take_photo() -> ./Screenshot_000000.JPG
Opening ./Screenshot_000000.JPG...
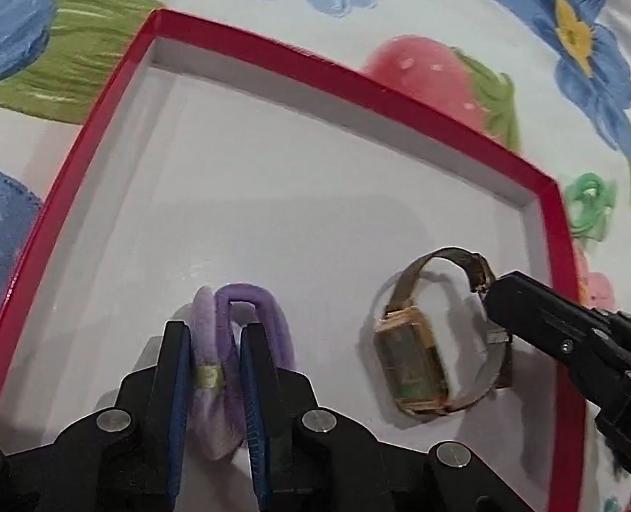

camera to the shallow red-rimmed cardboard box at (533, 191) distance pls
8.5 inches
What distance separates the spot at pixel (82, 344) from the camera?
4.3 inches
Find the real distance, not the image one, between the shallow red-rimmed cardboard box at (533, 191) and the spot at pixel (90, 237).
8.3 inches
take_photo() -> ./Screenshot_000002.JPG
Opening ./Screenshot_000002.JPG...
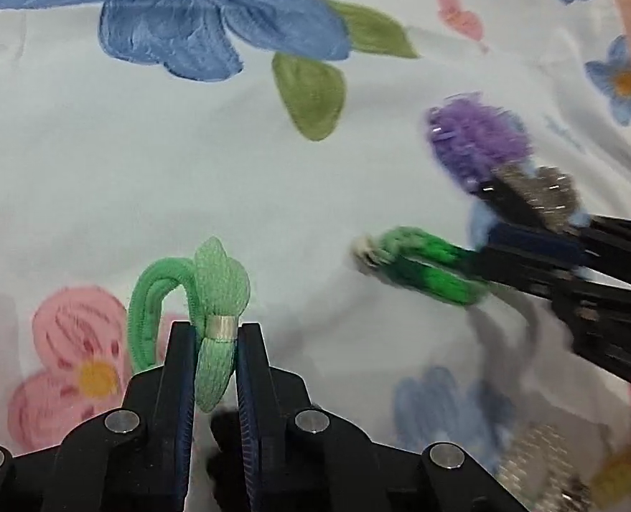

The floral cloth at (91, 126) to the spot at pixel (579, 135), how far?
21.5 inches
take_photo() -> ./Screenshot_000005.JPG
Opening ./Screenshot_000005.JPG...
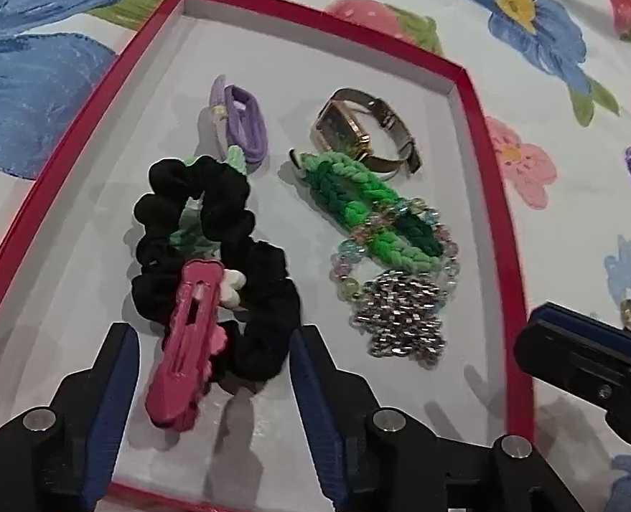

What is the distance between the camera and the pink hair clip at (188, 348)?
5.2 inches
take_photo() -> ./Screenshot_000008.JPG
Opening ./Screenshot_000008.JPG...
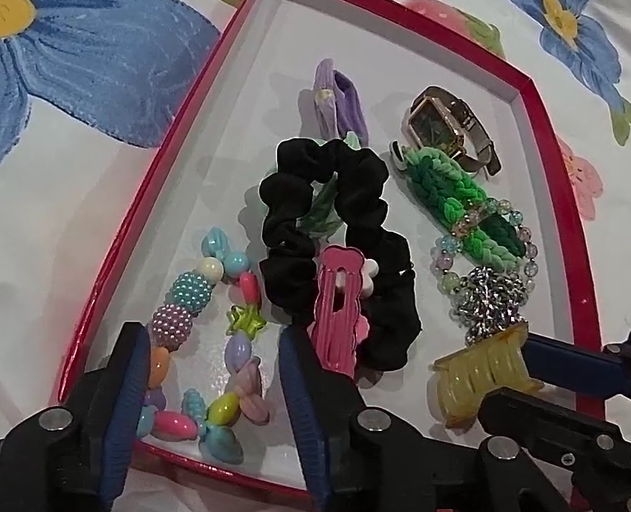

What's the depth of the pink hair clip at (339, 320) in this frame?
5.4 inches
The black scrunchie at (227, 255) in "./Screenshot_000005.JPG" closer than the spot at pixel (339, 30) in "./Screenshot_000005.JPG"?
yes
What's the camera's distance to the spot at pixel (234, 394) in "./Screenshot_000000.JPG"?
4.5 inches
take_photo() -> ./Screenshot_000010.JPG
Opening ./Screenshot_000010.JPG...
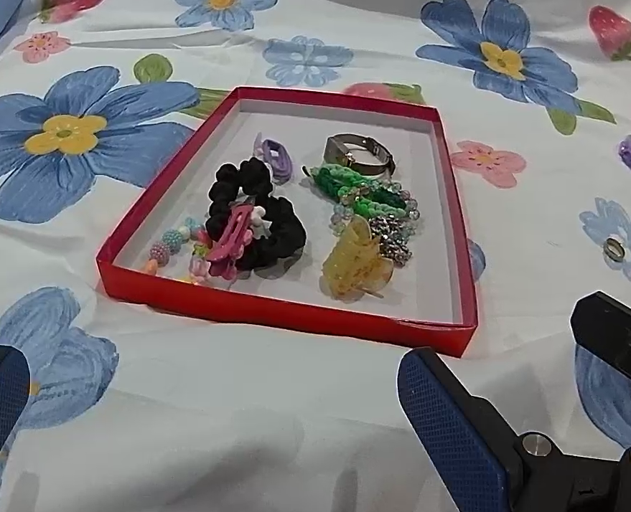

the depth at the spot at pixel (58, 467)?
4.9 inches
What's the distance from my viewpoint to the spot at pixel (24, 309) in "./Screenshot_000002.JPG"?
5.7 inches
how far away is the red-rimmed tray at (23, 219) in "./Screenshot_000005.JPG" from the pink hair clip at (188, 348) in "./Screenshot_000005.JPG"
3.0 inches
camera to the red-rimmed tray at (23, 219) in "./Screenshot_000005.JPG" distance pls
5.2 inches
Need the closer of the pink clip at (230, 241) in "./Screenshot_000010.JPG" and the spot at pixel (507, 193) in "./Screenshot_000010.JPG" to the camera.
the pink clip at (230, 241) in "./Screenshot_000010.JPG"
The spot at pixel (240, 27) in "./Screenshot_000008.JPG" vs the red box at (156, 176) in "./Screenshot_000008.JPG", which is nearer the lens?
the red box at (156, 176) in "./Screenshot_000008.JPG"
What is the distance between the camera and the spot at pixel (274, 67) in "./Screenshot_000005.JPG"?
10.2 inches
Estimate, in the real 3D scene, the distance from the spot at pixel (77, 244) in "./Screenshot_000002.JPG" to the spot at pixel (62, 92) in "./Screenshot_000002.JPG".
3.3 inches
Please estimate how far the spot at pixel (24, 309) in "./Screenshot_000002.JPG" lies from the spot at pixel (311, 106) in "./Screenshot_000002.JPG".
7.3 inches
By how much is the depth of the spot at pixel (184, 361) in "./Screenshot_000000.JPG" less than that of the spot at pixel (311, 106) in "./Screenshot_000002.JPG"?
5.7 inches
